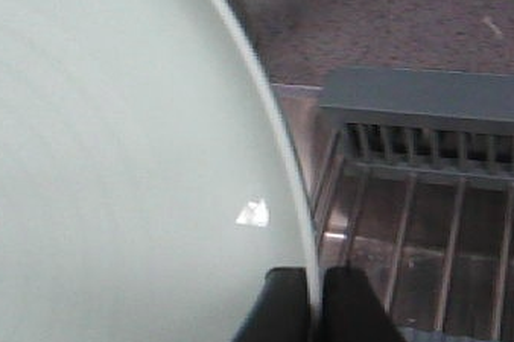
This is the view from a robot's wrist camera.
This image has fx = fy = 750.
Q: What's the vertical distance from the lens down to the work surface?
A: 39.3 cm
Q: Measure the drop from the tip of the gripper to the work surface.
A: 28.0 cm
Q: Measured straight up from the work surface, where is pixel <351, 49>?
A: 0.0 cm
